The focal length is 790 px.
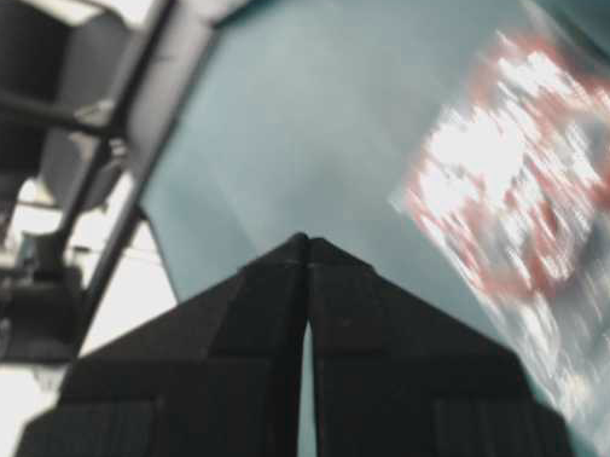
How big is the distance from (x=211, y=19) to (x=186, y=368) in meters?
0.65

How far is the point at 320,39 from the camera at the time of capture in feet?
1.99

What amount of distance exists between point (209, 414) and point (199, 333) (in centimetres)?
2.1

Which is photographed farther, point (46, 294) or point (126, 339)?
point (46, 294)

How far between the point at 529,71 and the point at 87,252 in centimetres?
60.4

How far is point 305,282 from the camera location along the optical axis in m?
0.13

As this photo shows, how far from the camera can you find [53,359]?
85.0cm

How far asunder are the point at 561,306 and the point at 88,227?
0.63m

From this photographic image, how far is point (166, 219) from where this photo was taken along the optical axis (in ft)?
2.52

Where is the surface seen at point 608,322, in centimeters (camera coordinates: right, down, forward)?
(14.0, 4.3, 36.4)

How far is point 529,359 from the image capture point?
39.8cm

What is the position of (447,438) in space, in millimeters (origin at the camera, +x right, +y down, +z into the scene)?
(14, 21, 78)

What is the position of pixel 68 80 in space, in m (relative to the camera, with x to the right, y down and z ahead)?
(-0.446, -0.279, 1.504)

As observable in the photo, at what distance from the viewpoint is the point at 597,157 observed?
1.203 ft

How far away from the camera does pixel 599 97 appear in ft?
1.24

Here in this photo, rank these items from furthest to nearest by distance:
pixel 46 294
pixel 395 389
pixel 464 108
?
pixel 46 294
pixel 464 108
pixel 395 389

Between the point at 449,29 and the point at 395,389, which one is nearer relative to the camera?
the point at 395,389

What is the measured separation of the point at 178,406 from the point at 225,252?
587mm

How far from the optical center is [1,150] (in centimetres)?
154.4

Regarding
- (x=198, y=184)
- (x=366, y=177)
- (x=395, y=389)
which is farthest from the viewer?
(x=198, y=184)

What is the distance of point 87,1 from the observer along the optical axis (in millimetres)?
1472
